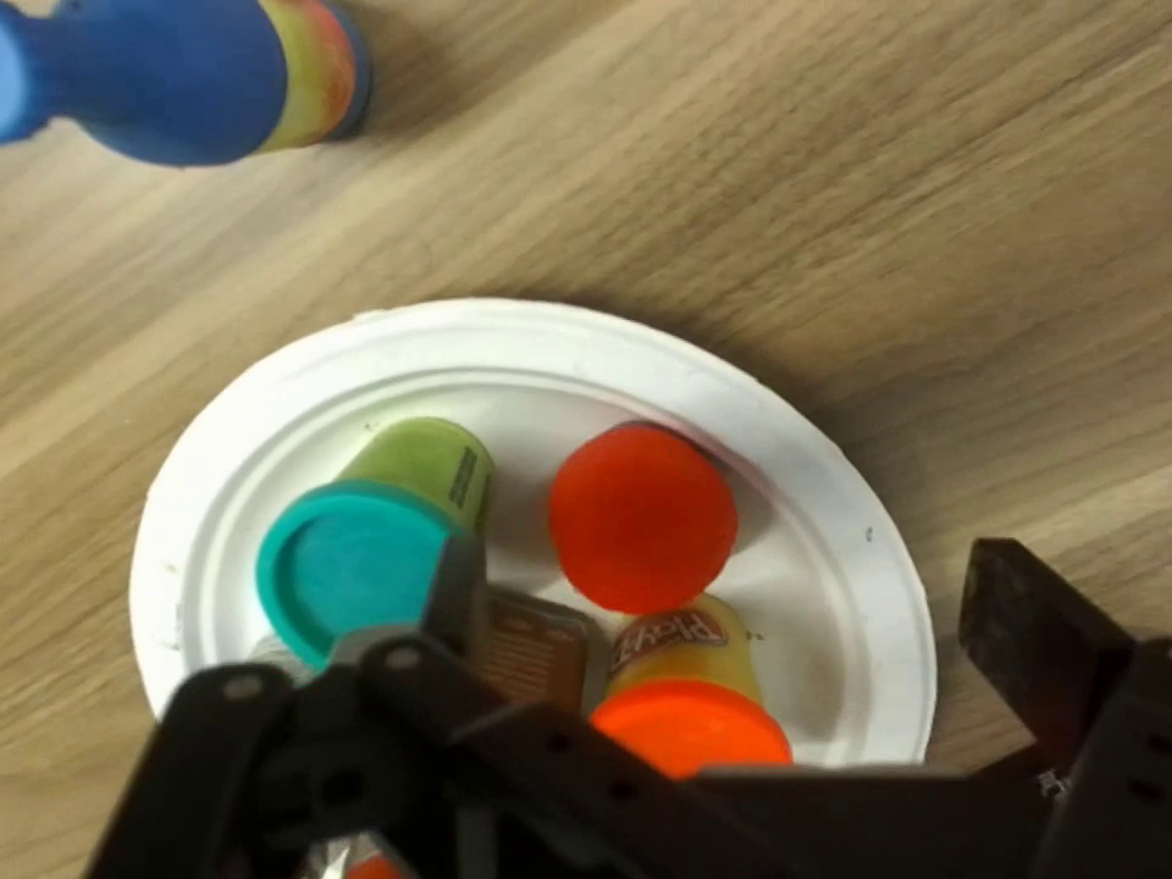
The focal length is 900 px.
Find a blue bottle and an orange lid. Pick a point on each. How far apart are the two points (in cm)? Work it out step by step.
Blue bottle: at (199, 81), depth: about 13.4 cm
Orange lid: at (645, 523), depth: about 20.2 cm
Offset in the image plane: about 10.3 cm
Depth offset = 20.2 - 13.4 = 6.8 cm
Straight-line distance = sqrt(offset in the image plane^2 + depth offset^2) = sqrt(10.3^2 + 6.8^2) = 12.3 cm
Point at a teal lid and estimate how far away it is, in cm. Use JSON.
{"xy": [352, 545], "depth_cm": 19.3}
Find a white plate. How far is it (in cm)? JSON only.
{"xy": [536, 370], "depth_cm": 20.7}
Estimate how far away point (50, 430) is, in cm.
25.1
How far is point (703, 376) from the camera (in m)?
0.201
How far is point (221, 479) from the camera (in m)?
0.230
